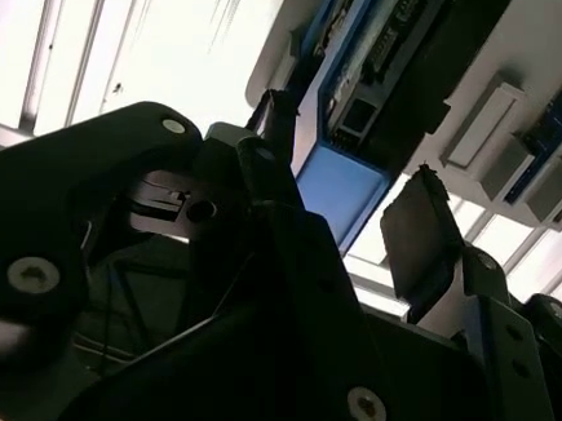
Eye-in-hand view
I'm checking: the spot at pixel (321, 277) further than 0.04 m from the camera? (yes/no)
yes
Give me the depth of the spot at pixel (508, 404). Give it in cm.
Somewhere near 7 cm.
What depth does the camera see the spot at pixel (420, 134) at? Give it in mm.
The camera is 127 mm from the spot at pixel (420, 134).
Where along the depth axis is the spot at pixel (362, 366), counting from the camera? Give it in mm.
It's 69 mm away.
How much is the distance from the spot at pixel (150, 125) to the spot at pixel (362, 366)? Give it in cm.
They're about 6 cm apart.
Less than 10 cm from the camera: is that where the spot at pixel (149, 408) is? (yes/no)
yes
